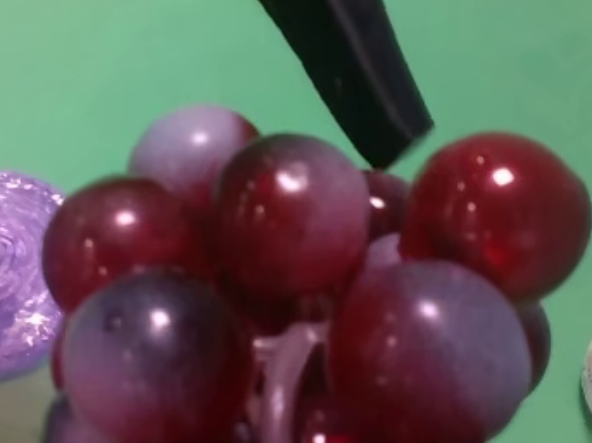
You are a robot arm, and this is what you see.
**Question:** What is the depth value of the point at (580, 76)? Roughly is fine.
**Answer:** 18 in

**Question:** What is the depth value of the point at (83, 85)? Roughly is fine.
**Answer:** 17 in

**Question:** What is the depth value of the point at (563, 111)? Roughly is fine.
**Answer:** 17 in

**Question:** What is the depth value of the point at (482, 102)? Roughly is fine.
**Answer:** 17 in

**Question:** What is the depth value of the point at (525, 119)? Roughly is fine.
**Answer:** 17 in

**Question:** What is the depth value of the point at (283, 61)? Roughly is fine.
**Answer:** 17 in

